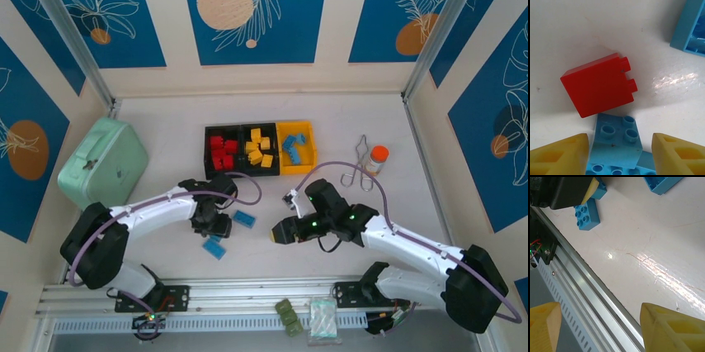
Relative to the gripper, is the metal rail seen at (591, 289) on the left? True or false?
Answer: True.
